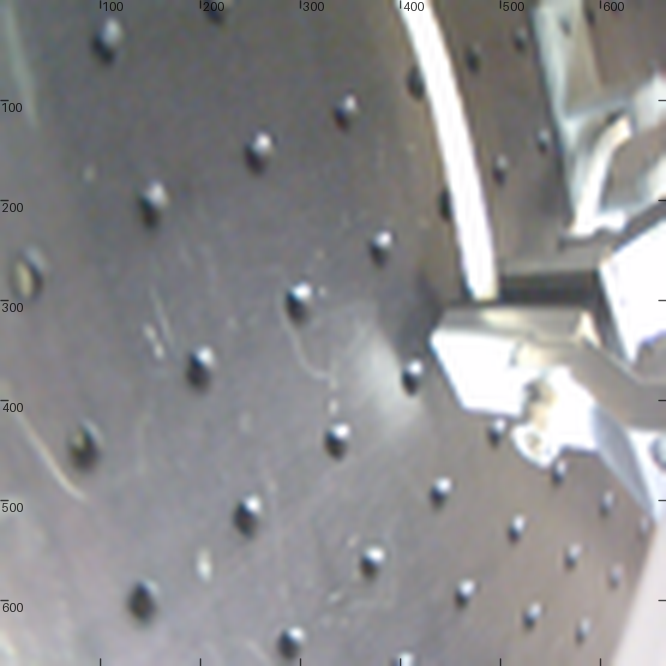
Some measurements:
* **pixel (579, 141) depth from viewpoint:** 0.19 meters
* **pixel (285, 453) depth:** 0.13 meters
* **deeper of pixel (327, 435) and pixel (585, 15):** pixel (585, 15)
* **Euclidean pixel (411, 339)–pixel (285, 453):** 0.04 meters
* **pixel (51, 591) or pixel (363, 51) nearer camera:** pixel (51, 591)
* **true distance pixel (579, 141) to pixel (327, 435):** 0.12 meters
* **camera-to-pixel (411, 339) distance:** 0.15 meters
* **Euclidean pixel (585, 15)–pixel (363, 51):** 0.11 meters
